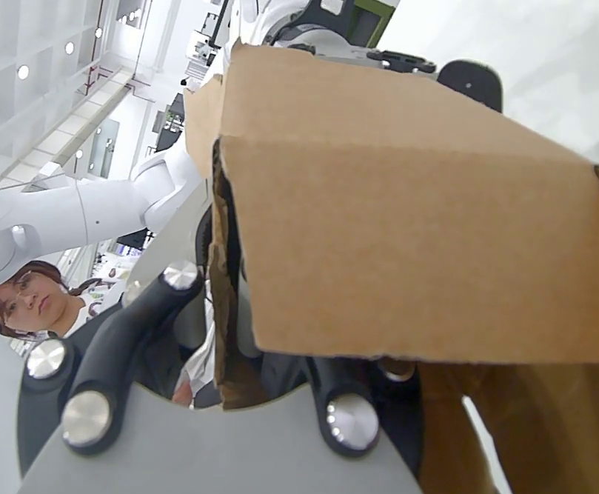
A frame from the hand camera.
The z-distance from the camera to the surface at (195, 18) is 5.08 metres.
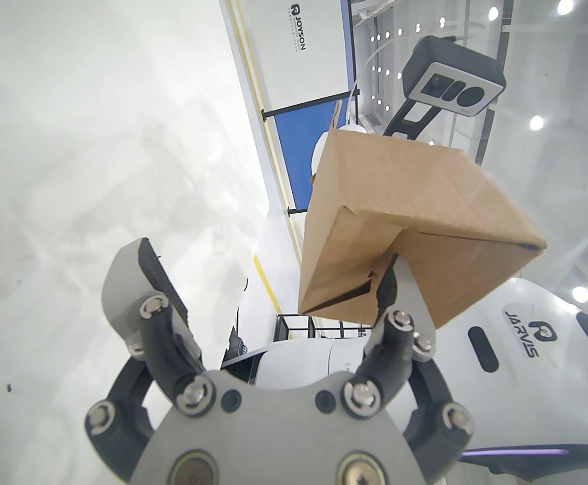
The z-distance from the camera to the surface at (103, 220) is 0.18 metres.
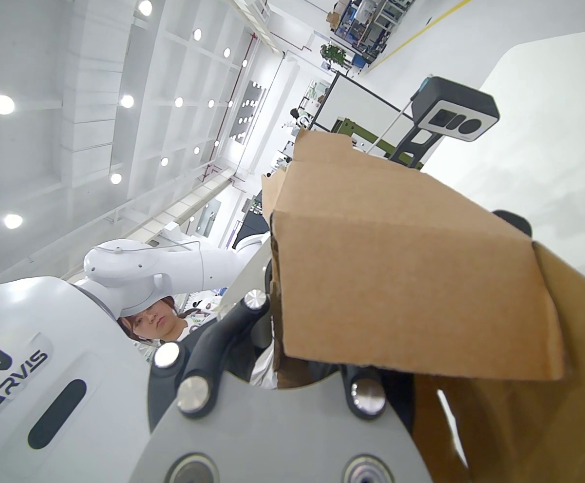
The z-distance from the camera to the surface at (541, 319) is 0.06 metres.
